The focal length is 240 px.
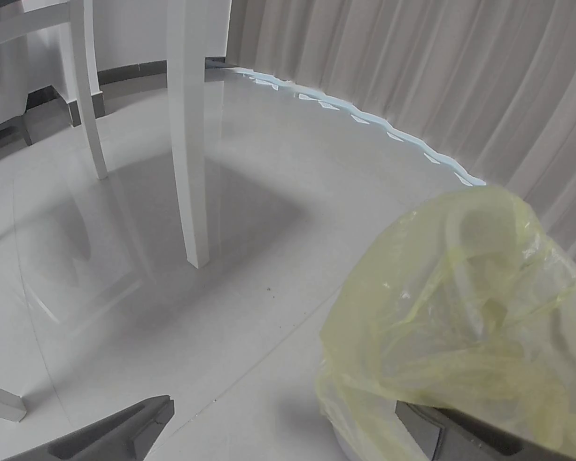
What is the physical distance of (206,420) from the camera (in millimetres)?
205

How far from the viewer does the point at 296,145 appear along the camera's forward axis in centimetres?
77.7

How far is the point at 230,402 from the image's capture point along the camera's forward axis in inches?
8.88

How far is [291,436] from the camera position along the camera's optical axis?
0.685 ft

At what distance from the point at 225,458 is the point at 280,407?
0.085 meters

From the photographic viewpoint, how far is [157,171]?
53.6cm

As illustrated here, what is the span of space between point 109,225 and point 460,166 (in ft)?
4.555

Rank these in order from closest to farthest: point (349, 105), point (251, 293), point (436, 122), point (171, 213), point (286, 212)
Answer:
point (251, 293)
point (171, 213)
point (286, 212)
point (436, 122)
point (349, 105)

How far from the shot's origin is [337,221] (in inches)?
20.33

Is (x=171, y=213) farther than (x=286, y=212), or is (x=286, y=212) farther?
(x=286, y=212)

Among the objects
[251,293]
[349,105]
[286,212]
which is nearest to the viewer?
[251,293]

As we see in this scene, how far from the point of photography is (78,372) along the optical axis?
0.201 meters

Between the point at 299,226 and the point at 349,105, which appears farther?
the point at 349,105

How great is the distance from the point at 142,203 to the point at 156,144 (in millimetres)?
284

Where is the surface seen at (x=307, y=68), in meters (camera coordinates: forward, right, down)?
(1.373, 0.125, -0.988)

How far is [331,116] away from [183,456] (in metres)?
1.317

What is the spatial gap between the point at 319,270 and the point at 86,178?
1.873ft

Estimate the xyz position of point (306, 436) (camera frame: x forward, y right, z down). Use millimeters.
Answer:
(212, 24, 228)

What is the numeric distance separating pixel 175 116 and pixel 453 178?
115.0cm

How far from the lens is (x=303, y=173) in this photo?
0.643m

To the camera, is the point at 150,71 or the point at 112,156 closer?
the point at 112,156

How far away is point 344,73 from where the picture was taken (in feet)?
4.173

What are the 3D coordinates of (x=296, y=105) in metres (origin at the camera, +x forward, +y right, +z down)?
(1.190, 0.046, -0.629)
